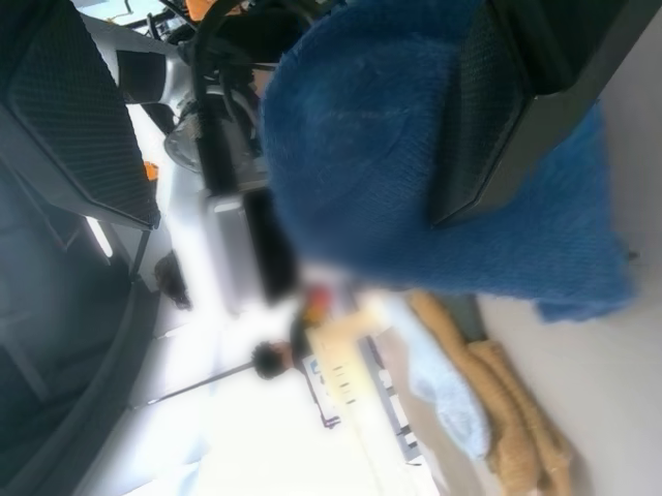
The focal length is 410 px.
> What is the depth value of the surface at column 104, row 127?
0.077 m
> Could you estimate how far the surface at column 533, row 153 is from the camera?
0.065 m
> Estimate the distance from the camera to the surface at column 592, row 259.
0.105 m
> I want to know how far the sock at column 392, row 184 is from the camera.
0.093 m
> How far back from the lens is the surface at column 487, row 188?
0.073 m
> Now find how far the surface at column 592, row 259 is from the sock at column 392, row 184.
0.059 m
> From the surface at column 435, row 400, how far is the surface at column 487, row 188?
0.296 m
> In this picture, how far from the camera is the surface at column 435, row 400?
0.329 m
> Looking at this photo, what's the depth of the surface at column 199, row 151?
0.134 m
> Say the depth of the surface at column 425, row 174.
0.094 m
